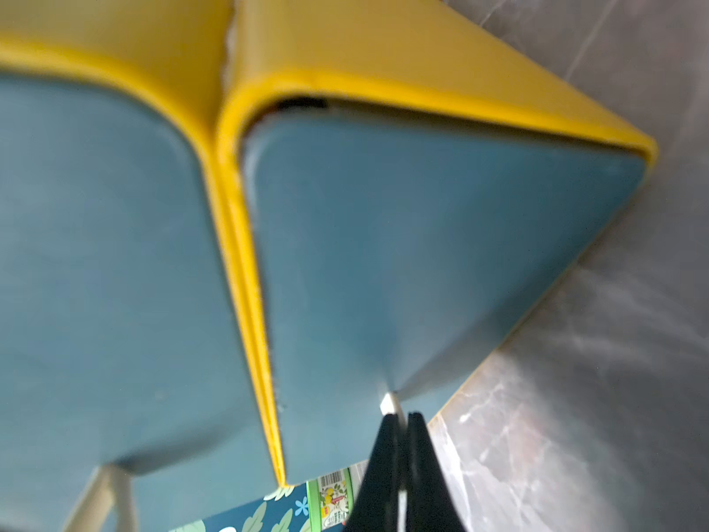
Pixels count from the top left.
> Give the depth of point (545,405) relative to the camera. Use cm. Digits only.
8.2
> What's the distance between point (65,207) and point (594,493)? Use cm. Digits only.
11.6
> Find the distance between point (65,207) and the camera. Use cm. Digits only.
4.0
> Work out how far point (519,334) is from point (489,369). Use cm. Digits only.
2.1
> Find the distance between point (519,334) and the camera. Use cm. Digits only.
9.0
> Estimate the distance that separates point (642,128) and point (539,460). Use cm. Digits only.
8.9
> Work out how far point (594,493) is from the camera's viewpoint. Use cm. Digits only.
7.0
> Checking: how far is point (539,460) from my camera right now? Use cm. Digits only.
8.6
